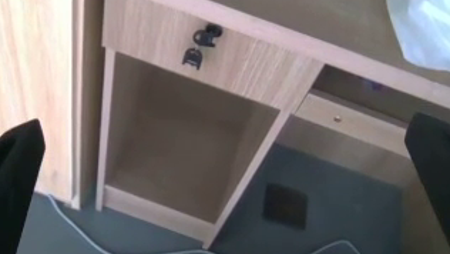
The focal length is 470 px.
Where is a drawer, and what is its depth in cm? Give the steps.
Pixel: (251, 67)
Edges: (104, 15), (309, 89)
Apparent span = sqrt((309 - 104)^2 + (89 - 15)^2) = 218 px
Real span: about 27.2 cm
Depth = focal length * real span / apparent span = 470 * 27.2 / 218 = 58.6 cm
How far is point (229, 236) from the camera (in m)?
1.04
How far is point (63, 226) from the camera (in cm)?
100.1
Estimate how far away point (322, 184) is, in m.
1.15
